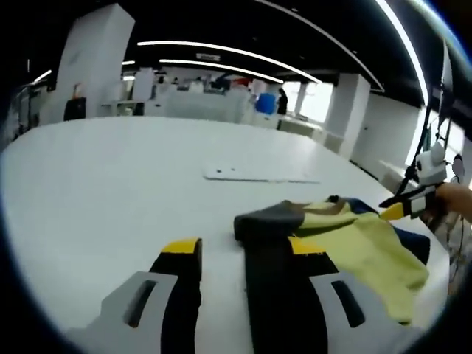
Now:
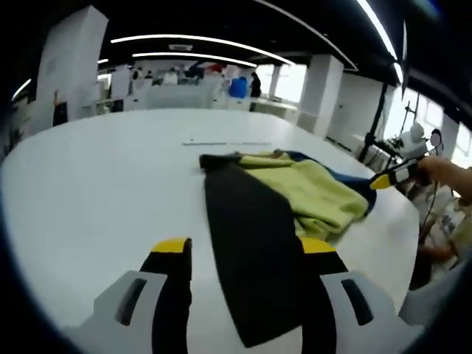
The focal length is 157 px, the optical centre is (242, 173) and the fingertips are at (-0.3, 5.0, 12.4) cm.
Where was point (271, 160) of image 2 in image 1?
[335, 217]
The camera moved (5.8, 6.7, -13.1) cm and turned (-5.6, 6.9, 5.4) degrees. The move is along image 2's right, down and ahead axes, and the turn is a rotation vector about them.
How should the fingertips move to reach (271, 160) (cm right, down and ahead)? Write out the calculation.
Same point in image 1: (335, 217)
Lens distortion: too large to triangulate
Depth by eye ≈ 36.9 cm
Right of the camera ≈ 7.0 cm
Down from the camera ≈ -3.1 cm
From the fingertips = (right, down, depth) - fingertips = (7.0, -3.1, 36.9) - (-0.3, 5.0, 12.4) = (7.3, -8.1, 24.5) cm
Between the fingers? no
